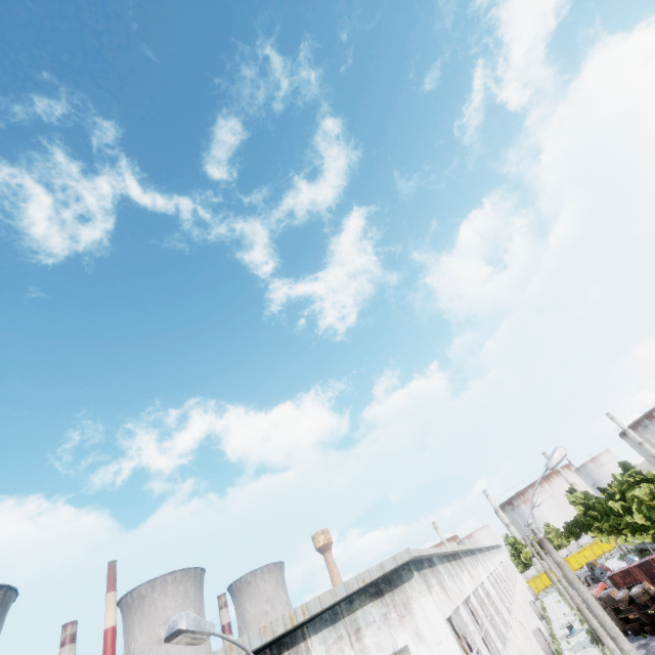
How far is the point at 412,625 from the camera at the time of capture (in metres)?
11.0

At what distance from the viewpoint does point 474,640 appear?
1351cm

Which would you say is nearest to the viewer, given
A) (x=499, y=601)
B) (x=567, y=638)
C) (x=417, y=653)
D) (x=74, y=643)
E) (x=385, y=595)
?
(x=417, y=653)

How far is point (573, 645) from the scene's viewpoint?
107 feet

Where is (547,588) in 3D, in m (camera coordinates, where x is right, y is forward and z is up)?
(46.13, 68.81, -54.94)

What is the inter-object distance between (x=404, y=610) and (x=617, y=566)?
222ft

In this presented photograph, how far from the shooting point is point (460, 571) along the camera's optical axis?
18.4 meters

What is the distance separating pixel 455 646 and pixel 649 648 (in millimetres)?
26820

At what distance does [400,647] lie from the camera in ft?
35.7

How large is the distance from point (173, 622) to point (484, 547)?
3907cm

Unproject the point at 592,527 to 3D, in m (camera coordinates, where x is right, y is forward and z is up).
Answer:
(42.08, 52.09, -31.83)

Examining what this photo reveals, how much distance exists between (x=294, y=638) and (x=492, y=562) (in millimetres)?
32639

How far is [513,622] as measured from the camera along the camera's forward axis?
75.0ft

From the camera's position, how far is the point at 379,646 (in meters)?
11.1

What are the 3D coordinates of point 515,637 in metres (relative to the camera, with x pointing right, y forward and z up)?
(11.66, 20.33, -19.22)

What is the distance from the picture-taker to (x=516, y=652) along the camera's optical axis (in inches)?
705

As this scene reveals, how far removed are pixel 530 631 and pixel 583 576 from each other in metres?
30.7

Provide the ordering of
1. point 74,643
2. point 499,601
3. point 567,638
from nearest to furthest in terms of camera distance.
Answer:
point 499,601 → point 567,638 → point 74,643

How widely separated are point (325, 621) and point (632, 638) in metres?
32.7

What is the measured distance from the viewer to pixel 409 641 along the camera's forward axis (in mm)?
10867

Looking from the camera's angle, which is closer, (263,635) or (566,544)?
(263,635)

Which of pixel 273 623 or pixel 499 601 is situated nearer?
pixel 273 623
